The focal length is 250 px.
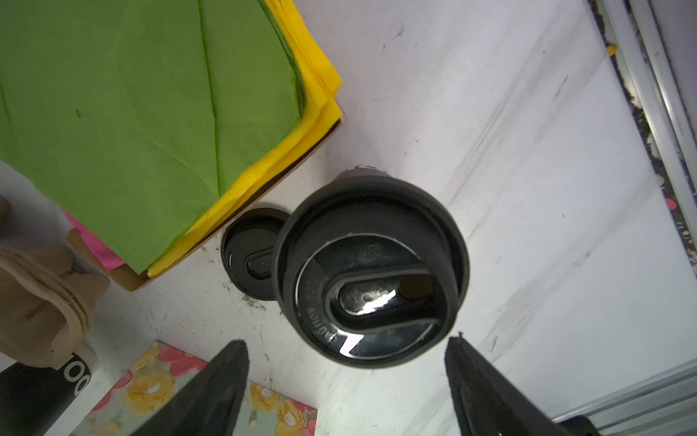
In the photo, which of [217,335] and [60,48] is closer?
[60,48]

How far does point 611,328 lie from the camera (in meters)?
0.251

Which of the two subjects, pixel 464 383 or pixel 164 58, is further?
pixel 164 58

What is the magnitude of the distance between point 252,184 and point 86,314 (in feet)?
0.663

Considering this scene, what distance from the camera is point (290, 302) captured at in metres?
0.105

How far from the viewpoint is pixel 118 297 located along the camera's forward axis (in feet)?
0.869

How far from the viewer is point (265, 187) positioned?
0.172m

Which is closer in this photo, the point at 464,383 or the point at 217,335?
the point at 464,383

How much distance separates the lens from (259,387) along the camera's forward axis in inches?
11.80

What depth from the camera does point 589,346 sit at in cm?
26.0

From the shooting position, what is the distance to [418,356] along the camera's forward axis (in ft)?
0.377

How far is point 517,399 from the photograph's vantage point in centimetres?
6.5

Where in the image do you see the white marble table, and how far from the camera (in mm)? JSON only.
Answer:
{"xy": [529, 131], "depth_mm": 190}

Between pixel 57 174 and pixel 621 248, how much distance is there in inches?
17.63

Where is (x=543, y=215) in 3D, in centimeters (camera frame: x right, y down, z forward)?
(16.7, -0.3, 21.3)

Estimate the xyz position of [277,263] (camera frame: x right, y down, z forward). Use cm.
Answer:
(-3.2, 1.9, 11.1)

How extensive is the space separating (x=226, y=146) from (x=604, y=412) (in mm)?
469

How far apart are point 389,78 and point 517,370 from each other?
1.019 ft

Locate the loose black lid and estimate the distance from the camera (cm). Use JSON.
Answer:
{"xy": [252, 260], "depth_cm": 22.1}
